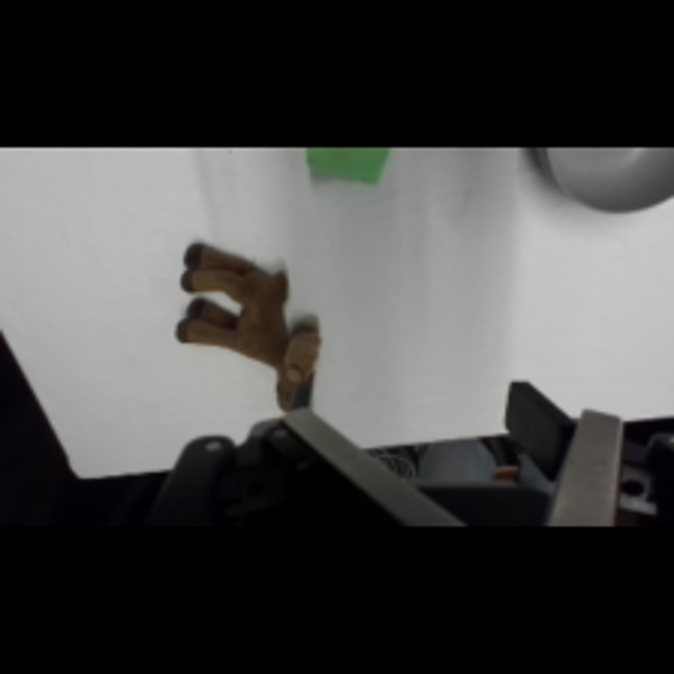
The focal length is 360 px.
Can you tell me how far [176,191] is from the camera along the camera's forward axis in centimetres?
41.3

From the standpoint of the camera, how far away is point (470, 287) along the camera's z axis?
1.500 ft

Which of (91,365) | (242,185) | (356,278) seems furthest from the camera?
(91,365)

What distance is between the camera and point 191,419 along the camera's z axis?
540 mm

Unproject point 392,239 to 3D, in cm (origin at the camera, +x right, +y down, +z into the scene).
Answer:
(6.5, -12.3, 43.4)

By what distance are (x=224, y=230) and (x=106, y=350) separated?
0.781ft

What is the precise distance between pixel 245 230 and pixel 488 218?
0.286 meters

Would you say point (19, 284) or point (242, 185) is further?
point (19, 284)

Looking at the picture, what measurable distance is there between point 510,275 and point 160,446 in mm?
554

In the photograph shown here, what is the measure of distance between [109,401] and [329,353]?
0.328m

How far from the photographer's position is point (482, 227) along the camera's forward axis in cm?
42.8

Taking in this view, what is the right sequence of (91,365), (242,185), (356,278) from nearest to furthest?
(242,185), (356,278), (91,365)

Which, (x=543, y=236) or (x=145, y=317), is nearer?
(x=543, y=236)

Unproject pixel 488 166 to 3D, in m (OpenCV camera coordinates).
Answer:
(0.167, -0.194, 0.403)

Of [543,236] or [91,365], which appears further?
[91,365]

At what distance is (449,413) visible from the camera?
0.534 m

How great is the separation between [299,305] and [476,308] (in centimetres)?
22.8

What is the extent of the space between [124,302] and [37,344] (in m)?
0.143

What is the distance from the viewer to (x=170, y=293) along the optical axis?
0.462 metres

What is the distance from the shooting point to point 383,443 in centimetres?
55.6

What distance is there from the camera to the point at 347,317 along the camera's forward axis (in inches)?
18.68

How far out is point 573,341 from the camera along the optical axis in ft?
1.595

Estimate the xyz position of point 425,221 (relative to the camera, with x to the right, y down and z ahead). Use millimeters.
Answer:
(102, -141, 426)
